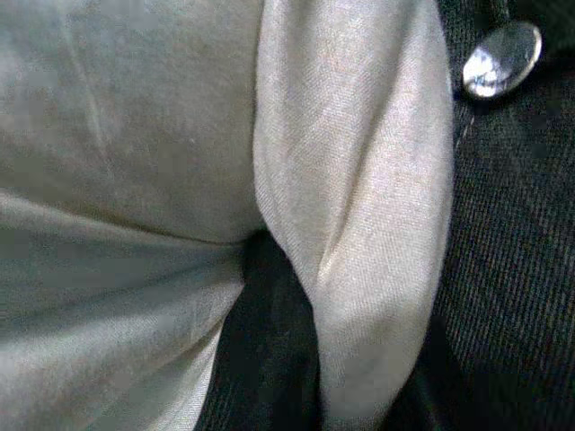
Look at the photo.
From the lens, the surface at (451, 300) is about 6.7 cm away.
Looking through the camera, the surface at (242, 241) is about 8.1 cm away.
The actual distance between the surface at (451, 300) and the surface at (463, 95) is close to 3.7 cm.
